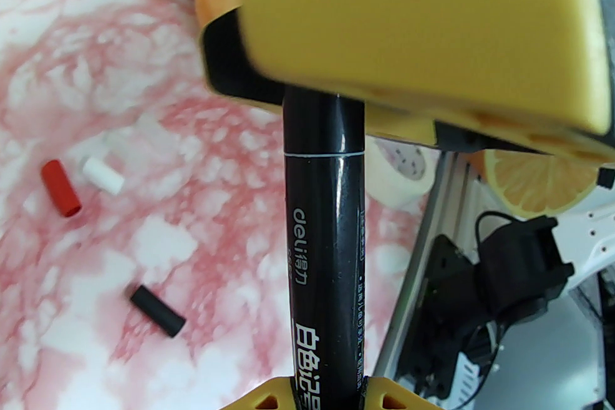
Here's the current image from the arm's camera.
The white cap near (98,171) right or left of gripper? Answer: left
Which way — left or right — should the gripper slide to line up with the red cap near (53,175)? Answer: left
